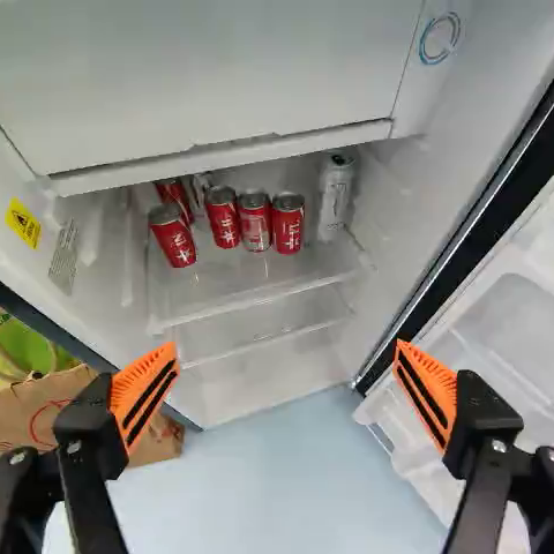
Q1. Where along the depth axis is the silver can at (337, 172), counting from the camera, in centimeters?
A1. 42.7 cm

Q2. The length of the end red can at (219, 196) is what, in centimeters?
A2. 10.9 cm

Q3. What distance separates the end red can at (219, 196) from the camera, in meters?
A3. 0.464 m

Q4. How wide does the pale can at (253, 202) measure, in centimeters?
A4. 5.1 cm

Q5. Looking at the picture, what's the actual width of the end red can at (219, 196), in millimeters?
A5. 48 mm

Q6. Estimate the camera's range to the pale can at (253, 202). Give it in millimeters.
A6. 455 mm

